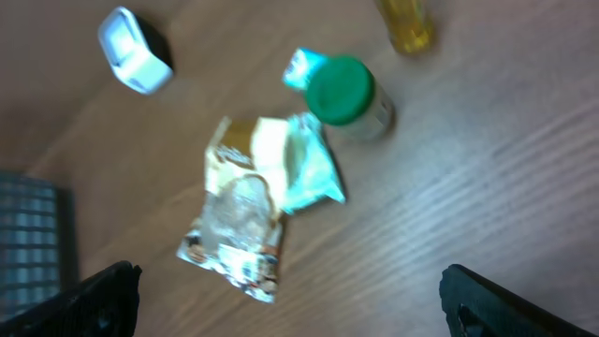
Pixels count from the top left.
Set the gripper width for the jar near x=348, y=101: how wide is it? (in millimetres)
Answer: 58 mm
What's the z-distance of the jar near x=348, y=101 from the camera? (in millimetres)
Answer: 276 mm
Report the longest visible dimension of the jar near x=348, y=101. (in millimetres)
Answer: 98 mm
